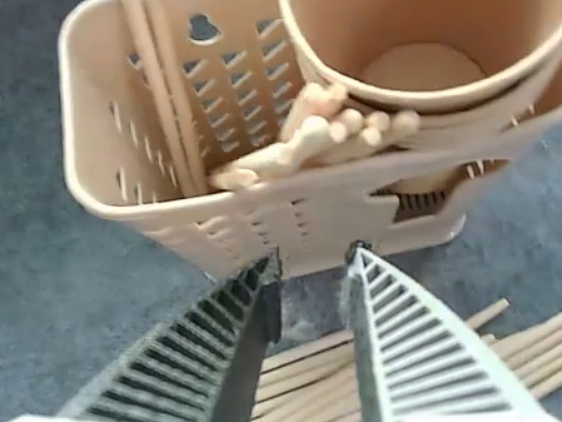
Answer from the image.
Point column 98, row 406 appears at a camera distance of 86 millimetres.
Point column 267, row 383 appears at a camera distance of 283 millimetres.
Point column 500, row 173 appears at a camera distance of 198 millimetres.
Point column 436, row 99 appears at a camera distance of 127 millimetres.
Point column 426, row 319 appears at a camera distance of 103 millimetres.
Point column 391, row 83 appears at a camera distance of 200 millimetres.
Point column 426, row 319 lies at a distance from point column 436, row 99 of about 52 millimetres.
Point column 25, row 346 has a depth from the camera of 308 millimetres.
